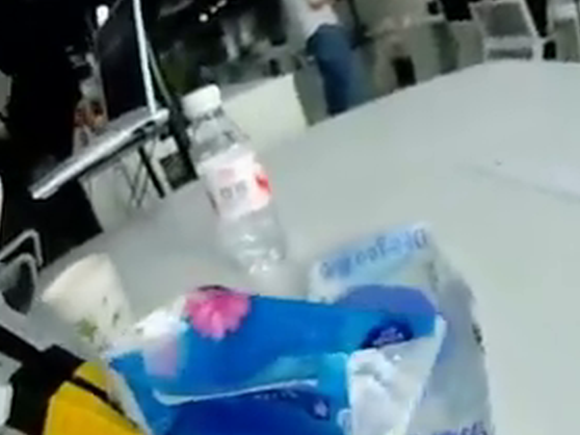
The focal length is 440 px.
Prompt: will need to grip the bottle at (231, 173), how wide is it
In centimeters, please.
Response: approximately 5 centimeters

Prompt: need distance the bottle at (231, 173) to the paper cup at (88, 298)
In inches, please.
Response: approximately 6 inches

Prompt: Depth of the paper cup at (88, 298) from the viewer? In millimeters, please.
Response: approximately 323 millimeters

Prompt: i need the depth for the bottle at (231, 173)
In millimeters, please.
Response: approximately 359 millimeters

